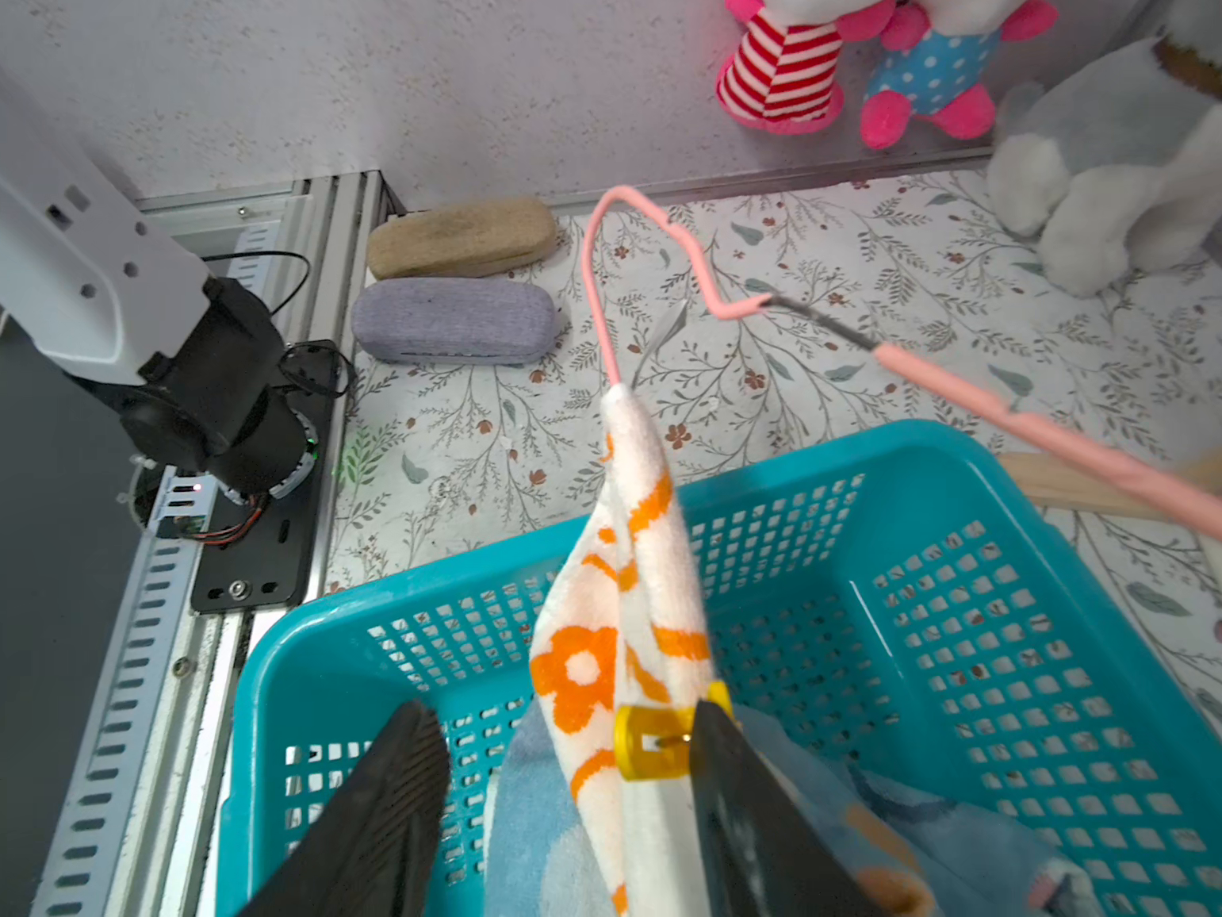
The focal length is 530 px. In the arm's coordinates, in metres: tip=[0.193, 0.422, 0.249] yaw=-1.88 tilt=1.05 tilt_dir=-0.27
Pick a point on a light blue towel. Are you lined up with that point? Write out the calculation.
Light blue towel: at (990, 872)
Where the gripper would land, going straight down: (586, 778)
Gap right in the image ~ 0.173 m
Gap up in the image ~ -0.030 m
Image right, in the arm's axes = (cos(yaw), sin(yaw)) = (cos(-1.88), sin(-1.88)) = (-0.304, -0.953)
Image up, in the arm's axes = (-sin(yaw), cos(yaw)) = (0.953, -0.304)
Move = gap right * image right + gap up * image up = 0.173 * (-0.304, -0.953) + (-0.030) * (0.953, -0.304) = (-0.081, -0.156) m
Goal = tip + move = (0.193, 0.422) + (-0.081, -0.156) = (0.112, 0.266) m
Length of the move = sqrt((-0.081)**2 + (-0.156)**2) = 0.176 m
Lined up (within 0.02 m)? 0.176 >= 0.02, so no
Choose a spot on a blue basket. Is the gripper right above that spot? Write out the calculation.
Blue basket: at (917, 624)
Where the gripper would land, going straight down: (586, 778)
Gap right in the image ~ 0.179 m
Gap up in the image ~ 0.070 m
Image right, in the arm's axes = (cos(yaw), sin(yaw)) = (cos(-1.88), sin(-1.88)) = (-0.304, -0.953)
Image up, in the arm's axes = (-sin(yaw), cos(yaw)) = (0.953, -0.304)
Move = gap right * image right + gap up * image up = 0.179 * (-0.304, -0.953) + 0.070 * (0.953, -0.304) = (0.012, -0.192) m
Goal = tip + move = (0.193, 0.422) + (0.012, -0.192) = (0.205, 0.230) m
Length of the move = sqrt(0.012**2 + (-0.192)**2) = 0.192 m
Lined up (within 0.02 m)? 0.192 >= 0.02, so no
